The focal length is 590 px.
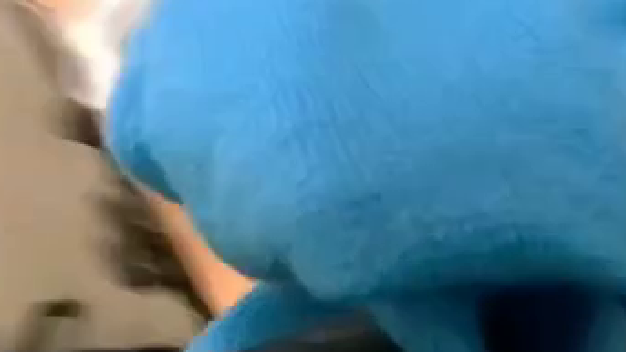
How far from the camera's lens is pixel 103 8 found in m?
0.59

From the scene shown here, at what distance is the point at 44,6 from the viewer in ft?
2.07

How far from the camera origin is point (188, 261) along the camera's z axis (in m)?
0.51

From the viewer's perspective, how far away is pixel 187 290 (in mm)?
497

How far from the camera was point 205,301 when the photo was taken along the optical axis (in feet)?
1.62

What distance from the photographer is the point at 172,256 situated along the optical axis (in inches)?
19.72

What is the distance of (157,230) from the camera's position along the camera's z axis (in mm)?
512

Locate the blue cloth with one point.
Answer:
(431, 166)
